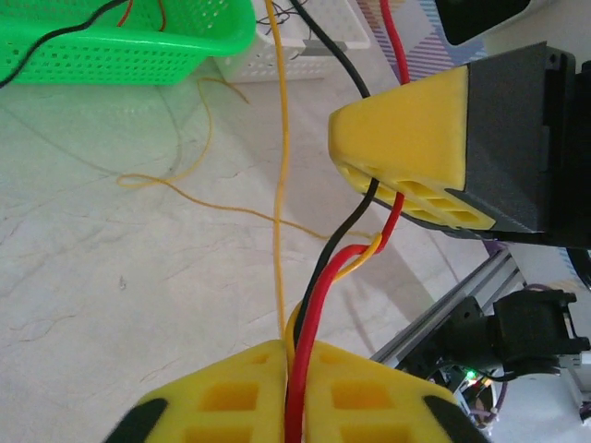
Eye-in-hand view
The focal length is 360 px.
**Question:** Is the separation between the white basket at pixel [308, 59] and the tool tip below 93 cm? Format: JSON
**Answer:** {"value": true}

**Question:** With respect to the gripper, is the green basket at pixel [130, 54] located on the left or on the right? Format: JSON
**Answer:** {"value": "left"}

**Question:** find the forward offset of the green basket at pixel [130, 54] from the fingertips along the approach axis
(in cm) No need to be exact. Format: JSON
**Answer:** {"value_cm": 23}

